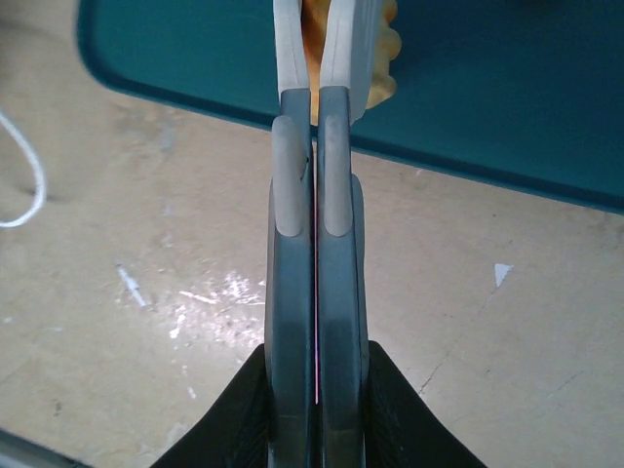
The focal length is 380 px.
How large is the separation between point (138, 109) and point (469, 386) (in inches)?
10.81

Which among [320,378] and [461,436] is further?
[461,436]

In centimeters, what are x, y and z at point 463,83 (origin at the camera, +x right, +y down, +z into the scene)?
(8.4, -8.2, 21.0)

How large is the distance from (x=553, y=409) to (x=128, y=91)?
32.6 centimetres

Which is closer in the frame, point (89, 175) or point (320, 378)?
point (320, 378)

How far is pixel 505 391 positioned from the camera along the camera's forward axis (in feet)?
0.755

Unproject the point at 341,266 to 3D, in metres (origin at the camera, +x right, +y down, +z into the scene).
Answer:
(0.006, 0.007, 0.074)

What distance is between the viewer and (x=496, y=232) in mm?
221

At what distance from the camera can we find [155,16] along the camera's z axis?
23.6cm

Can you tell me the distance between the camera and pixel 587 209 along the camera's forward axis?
211mm

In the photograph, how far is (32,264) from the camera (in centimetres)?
27.7

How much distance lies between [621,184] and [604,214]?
1.7 cm

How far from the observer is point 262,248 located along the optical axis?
0.806 feet

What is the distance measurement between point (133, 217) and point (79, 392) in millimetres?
142

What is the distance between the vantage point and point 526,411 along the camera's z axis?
0.230m

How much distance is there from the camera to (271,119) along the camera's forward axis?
229 mm
